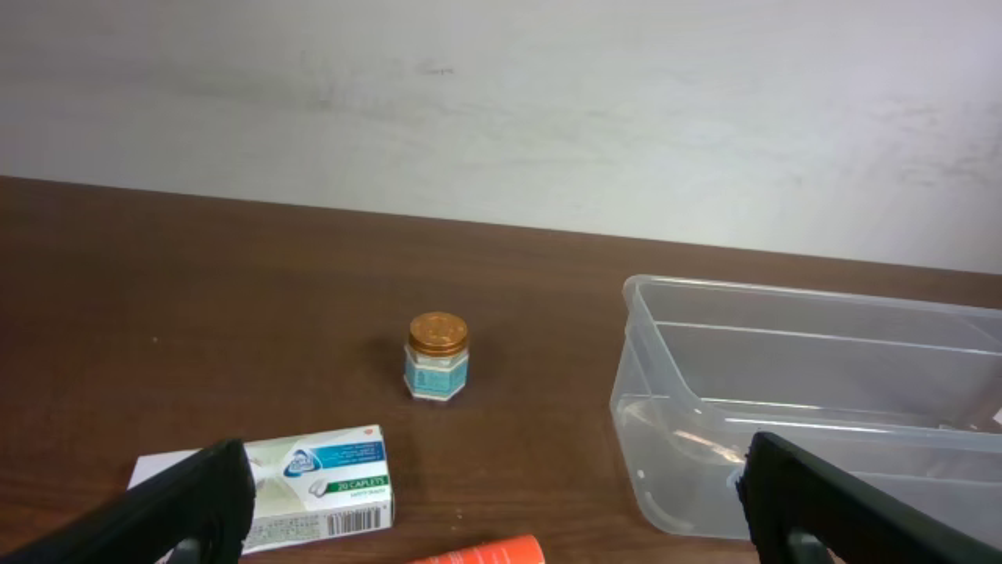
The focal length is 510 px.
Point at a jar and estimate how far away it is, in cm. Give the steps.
Location: (436, 351)
Endpoints: (434, 400), (439, 312)
Apparent size = √((439 − 434)² + (400 − 312)²) = 88 px
Real size ≈ 6.1 cm
Distance = focal length × real size / apparent size = 510 × 6.1 / 88 = 35.4 cm
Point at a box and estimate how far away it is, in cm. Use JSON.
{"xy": [321, 470], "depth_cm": 26.1}
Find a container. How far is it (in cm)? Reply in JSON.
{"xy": [861, 375], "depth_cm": 37.3}
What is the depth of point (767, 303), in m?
0.339
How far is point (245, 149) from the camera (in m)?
0.581
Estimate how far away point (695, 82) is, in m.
0.567
